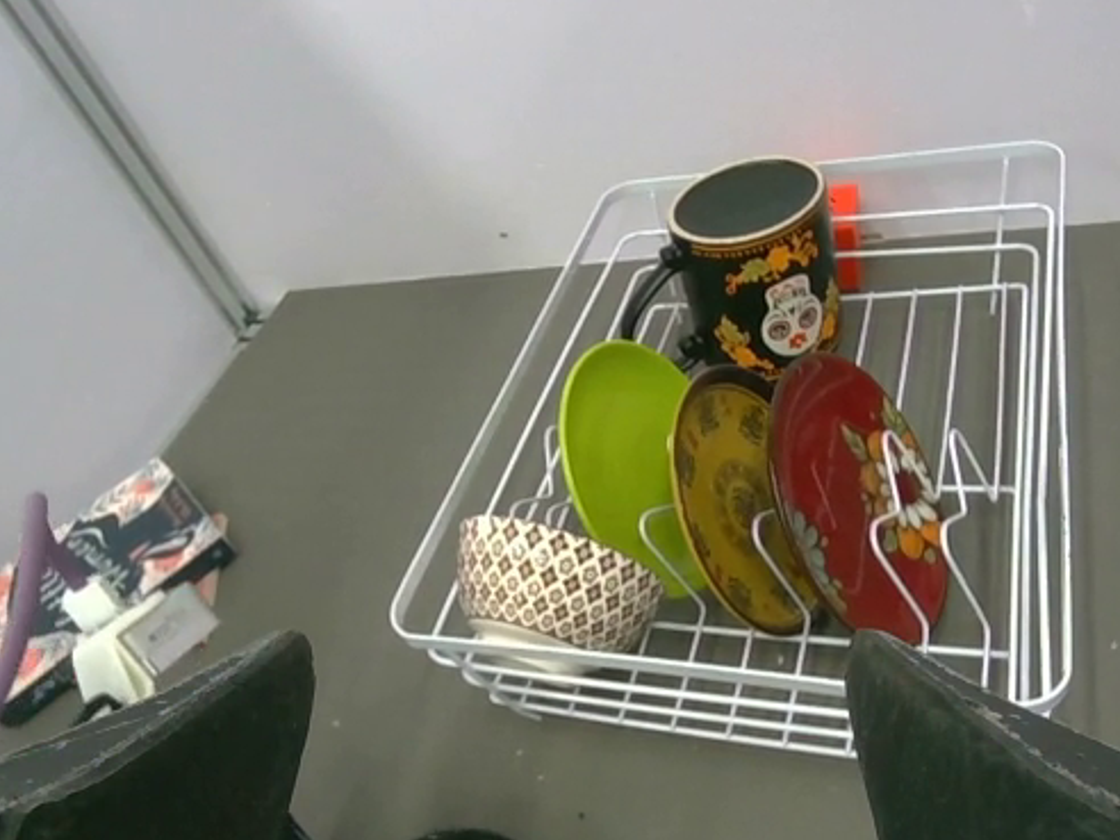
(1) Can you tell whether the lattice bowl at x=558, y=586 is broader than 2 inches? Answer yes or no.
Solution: Yes
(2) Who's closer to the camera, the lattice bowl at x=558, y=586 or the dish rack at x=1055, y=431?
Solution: Looks like the lattice bowl.
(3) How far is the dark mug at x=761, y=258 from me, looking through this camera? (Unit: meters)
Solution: Its depth is about 0.550 meters.
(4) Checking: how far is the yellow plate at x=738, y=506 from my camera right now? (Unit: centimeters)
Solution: Roughly 49.1 centimeters.
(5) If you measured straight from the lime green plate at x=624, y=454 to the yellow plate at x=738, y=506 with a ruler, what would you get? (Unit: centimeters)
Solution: approx 6.9 centimeters
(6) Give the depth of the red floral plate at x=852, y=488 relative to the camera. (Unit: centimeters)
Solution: The camera is 45.4 centimeters from the red floral plate at x=852, y=488.
